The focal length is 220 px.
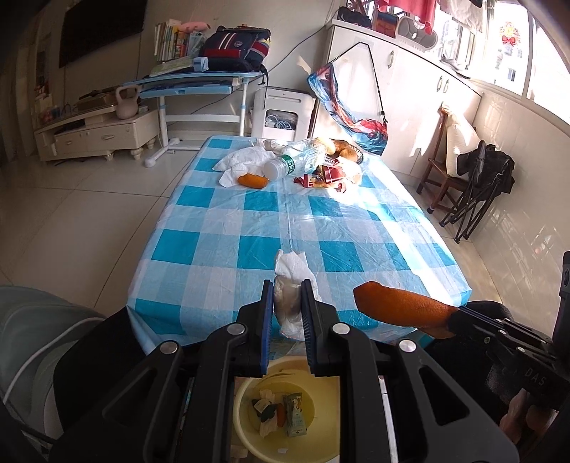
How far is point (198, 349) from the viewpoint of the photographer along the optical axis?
0.235 feet

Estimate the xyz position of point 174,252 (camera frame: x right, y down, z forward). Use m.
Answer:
(-0.136, 0.027, 0.250)

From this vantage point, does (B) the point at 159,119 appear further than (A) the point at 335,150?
Yes

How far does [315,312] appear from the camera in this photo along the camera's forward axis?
0.288 ft

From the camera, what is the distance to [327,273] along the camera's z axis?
26.3 cm

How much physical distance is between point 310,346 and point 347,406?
0.03 m

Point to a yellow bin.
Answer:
(245, 420)

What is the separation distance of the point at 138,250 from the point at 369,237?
826 millimetres

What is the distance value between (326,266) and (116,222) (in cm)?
101.1

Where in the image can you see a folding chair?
(478, 189)

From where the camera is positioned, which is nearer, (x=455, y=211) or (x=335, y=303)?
(x=335, y=303)

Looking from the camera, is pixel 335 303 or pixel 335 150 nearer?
pixel 335 303

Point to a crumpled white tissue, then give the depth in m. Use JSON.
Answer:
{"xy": [289, 273], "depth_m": 0.120}

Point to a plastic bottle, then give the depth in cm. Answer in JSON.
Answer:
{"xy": [299, 158], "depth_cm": 39.9}

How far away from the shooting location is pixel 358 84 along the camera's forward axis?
3.352 feet

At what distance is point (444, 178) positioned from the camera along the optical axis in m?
1.08

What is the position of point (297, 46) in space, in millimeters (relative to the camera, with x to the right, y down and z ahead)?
(91, -1196, 1050)

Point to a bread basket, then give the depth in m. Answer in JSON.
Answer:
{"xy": [343, 150], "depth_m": 0.522}

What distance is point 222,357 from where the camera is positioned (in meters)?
0.06

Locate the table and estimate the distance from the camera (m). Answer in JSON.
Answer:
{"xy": [320, 221], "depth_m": 0.337}

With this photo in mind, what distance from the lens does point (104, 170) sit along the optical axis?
1113mm

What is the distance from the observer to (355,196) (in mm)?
408

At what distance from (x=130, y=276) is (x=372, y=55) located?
159.6 cm
